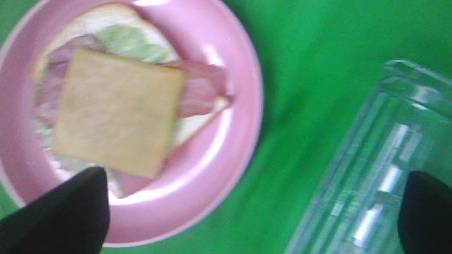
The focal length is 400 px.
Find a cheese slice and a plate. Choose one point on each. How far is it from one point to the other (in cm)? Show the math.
Cheese slice: at (120, 101), depth ≈ 30.0 cm
Plate: at (205, 33), depth ≈ 32.3 cm
Gap in the image plane ≈ 8.1 cm
Depth gap = 32.3 - 30.0 = 2.3 cm
Straight-line distance = sqrt(gap in the image plane^2 + depth gap^2) = sqrt(8.1^2 + 2.3^2) = 8.4 cm
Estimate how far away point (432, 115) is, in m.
0.33
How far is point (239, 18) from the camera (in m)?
0.33
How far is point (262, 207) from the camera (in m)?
0.33
